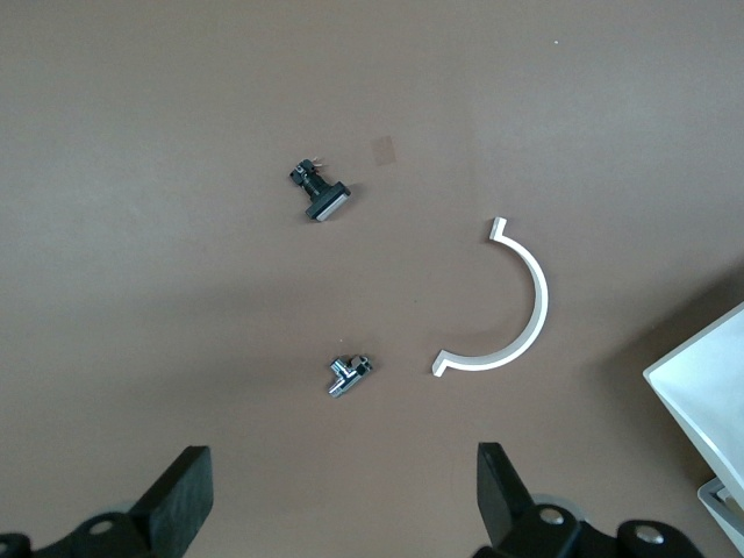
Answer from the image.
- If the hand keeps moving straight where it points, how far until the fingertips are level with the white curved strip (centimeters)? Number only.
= 35.5
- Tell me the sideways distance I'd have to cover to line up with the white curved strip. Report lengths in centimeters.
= 15.7 right
